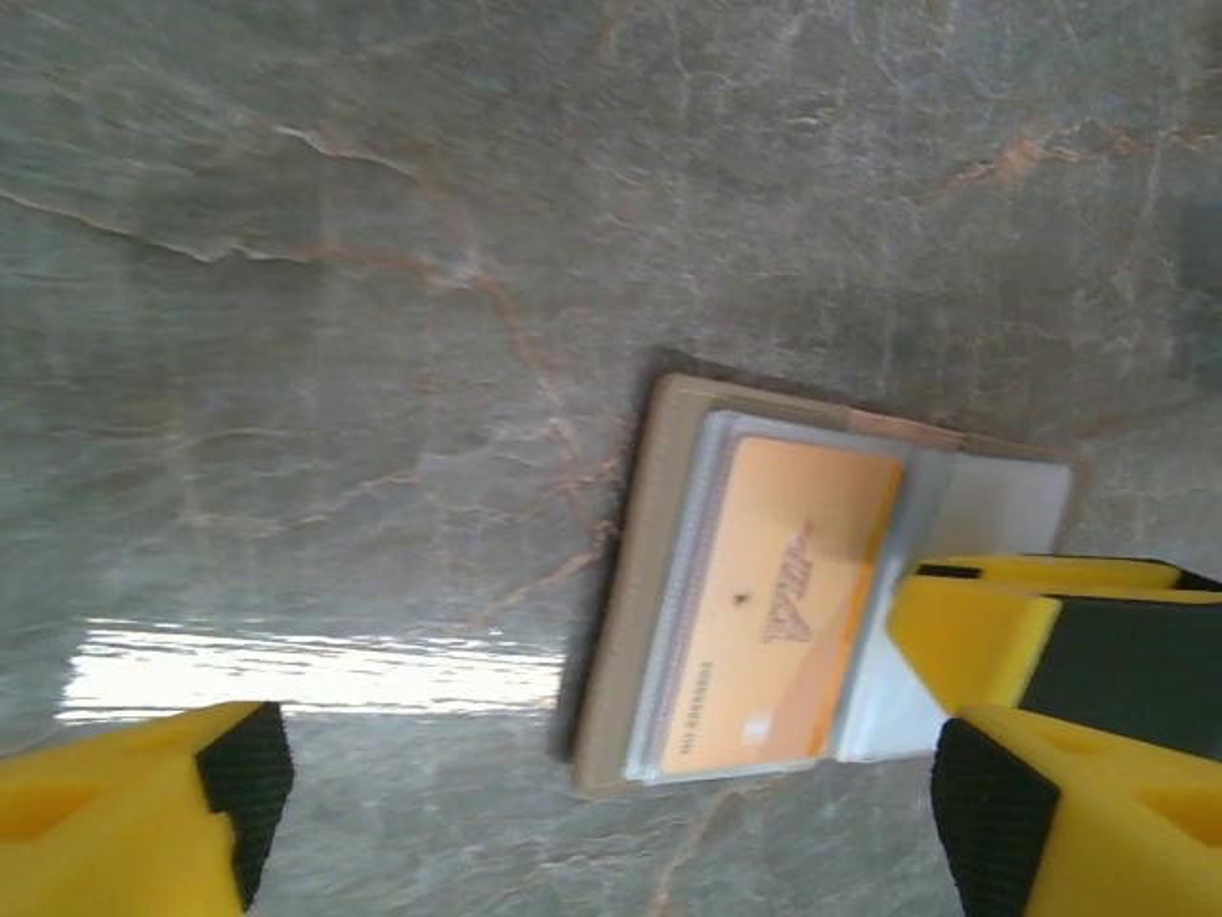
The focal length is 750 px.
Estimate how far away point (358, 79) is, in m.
0.131
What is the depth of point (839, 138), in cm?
17.7
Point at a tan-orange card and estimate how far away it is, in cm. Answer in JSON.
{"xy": [804, 507], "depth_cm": 18.3}
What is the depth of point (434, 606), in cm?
16.2
